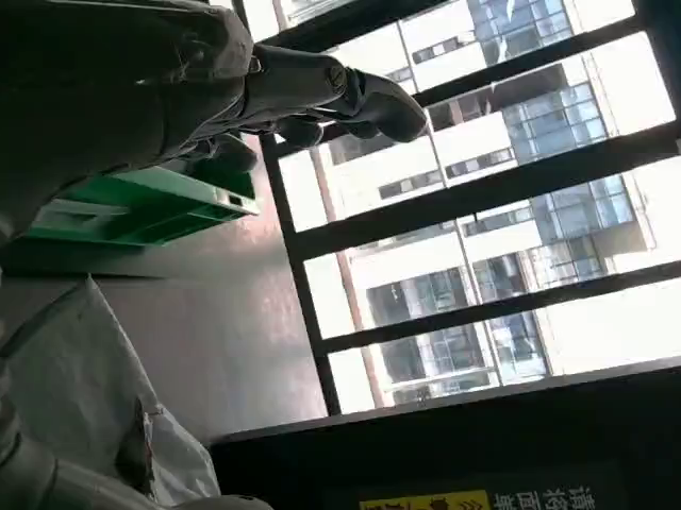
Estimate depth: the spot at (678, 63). It's about 201.0 cm away.
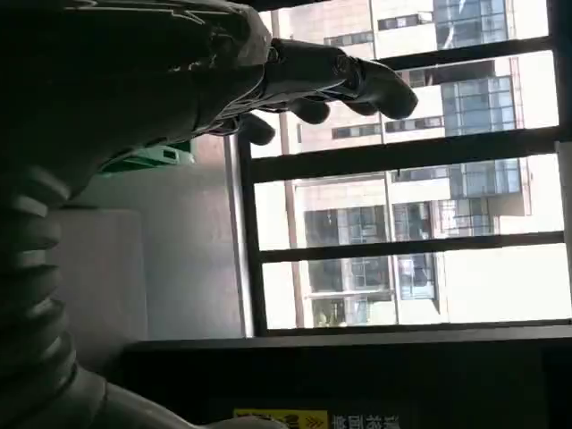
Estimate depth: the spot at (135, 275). It's about 44.9 cm away.
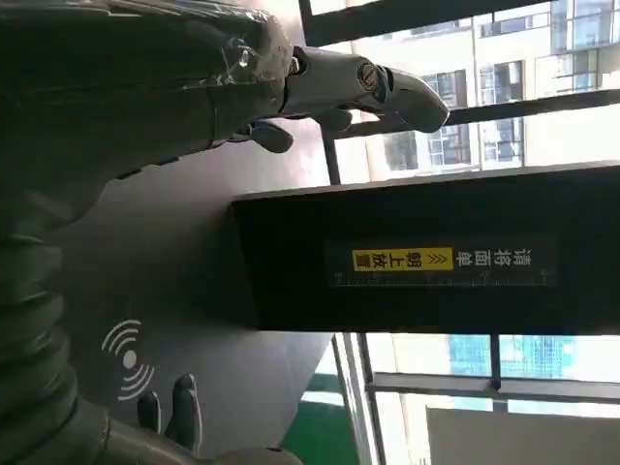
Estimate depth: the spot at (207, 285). It's about 37.3 cm away.
